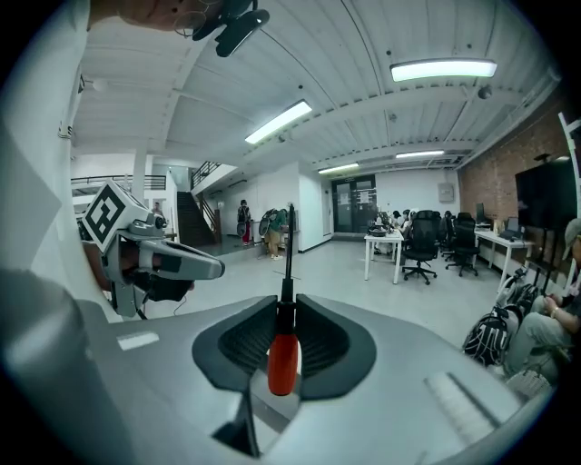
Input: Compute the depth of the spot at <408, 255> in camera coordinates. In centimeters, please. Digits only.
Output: 185.1
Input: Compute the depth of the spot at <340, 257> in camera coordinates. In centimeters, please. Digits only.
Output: 345.7
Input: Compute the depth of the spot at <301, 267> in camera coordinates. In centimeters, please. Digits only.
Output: 298.7
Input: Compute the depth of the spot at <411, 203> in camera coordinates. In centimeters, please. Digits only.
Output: 374.2
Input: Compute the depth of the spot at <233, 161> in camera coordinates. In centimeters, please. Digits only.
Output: 322.2
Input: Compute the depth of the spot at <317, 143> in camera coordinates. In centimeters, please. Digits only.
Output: 299.3
